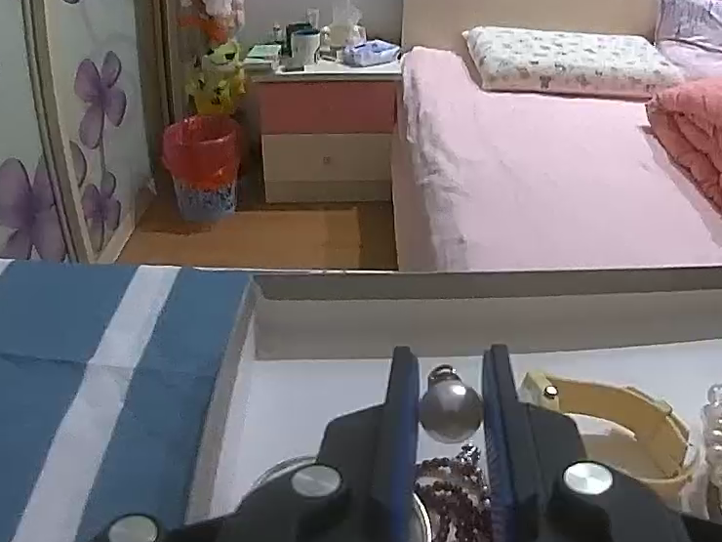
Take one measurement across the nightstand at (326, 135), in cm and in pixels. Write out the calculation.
Physical span ~ 46.8 cm
Endpoints: (324, 60), (328, 201)
Span in pixels = sqrt((328 - 324)**2 + (201 - 60)**2) = 141 px
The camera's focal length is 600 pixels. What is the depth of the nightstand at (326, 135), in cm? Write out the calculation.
Depth = focal length * physical span / span in pixels = 600 * 46.8 / 141 = 199.1 cm
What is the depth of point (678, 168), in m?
1.346
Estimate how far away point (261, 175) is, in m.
2.054
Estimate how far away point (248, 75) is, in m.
1.821
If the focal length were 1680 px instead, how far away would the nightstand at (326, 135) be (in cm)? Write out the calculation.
Depth = focal length * physical span / span in pixels = 1680 * 46.8 / 141 = 557.6 cm
